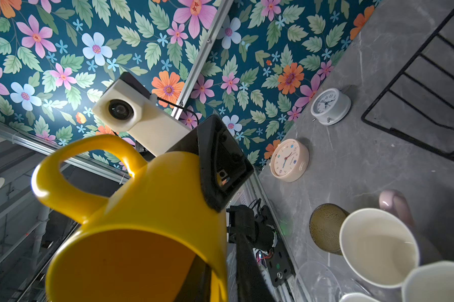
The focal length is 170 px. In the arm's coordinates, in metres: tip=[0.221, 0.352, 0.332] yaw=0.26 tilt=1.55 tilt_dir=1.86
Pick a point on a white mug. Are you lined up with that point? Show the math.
White mug: at (374, 250)
Where the gripper would land if it went straight down: (221, 242)
Error right in the image ≈ -0.015 m (as if seen from straight overhead; perspective puts the point's pixel right of the landing spot)
Error up in the image ≈ 0.089 m (as if seen from straight overhead; perspective puts the point's pixel below the landing spot)
Image right, in the arm's axes = (cos(yaw), sin(yaw)) = (cos(0.26), sin(0.26)) = (0.966, 0.257)
Image up, in the arm's axes = (-sin(yaw), cos(yaw)) = (-0.257, 0.966)
Move = error right * image right + error up * image up = -0.015 * (0.966, 0.257) + 0.089 * (-0.257, 0.966) = (-0.037, 0.082) m
Goal = tip + move = (0.221, 0.352) + (-0.037, 0.082) = (0.184, 0.434) m
Distance to move = sqrt((-0.037)^2 + 0.082^2) = 0.090 m
Lined up (within 0.02 m)? 0.090 >= 0.02, so no
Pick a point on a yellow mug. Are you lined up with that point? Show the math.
Yellow mug: at (147, 273)
Where the gripper would land if it went straight down: (221, 242)
Error right in the image ≈ -0.049 m
Error up in the image ≈ 0.000 m
Image right, in the arm's axes = (cos(yaw), sin(yaw)) = (cos(0.26), sin(0.26)) = (0.966, 0.257)
Image up, in the arm's axes = (-sin(yaw), cos(yaw)) = (-0.257, 0.966)
Move = error right * image right + error up * image up = -0.049 * (0.966, 0.257) + 0.000 * (-0.257, 0.966) = (-0.047, -0.013) m
Goal = tip + move = (0.221, 0.352) + (-0.047, -0.013) = (0.174, 0.339) m
Distance to move = sqrt((-0.047)^2 + (-0.013)^2) = 0.049 m
Lined up (within 0.02 m)? 0.049 >= 0.02, so no
